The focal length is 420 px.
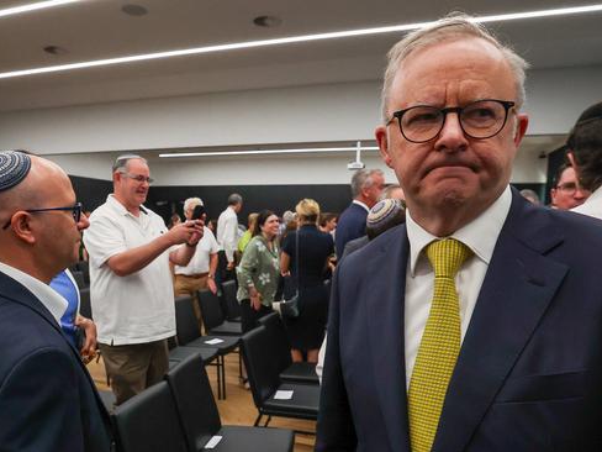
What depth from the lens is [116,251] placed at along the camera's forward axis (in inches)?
82.0

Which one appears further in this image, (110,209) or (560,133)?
(560,133)

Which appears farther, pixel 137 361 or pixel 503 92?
pixel 137 361

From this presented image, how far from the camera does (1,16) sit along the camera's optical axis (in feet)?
13.8

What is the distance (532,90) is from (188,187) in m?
9.82

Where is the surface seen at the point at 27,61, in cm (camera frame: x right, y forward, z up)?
(-380, 556, 229)

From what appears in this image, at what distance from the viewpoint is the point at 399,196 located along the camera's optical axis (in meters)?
2.67

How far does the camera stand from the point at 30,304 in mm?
983

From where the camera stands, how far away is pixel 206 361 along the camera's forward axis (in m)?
3.18

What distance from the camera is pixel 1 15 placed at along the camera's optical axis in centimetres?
420

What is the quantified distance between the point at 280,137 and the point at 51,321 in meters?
5.89

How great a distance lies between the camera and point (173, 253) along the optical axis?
2.74 meters

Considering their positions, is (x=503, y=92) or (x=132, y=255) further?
(x=132, y=255)

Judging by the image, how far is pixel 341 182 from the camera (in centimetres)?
1151

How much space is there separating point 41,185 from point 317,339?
2857mm

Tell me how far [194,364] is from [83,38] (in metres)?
4.47

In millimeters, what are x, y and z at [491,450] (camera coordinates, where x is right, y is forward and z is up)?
(267, 606, -315)

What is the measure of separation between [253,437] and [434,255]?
5.80 feet

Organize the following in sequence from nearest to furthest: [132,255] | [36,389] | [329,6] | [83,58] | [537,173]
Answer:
[36,389], [132,255], [329,6], [83,58], [537,173]

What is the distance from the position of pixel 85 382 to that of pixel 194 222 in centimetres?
123

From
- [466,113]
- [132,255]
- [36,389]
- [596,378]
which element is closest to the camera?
[596,378]

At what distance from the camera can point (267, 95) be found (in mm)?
6724

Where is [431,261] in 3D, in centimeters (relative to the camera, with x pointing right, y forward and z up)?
(24, 78, -6)
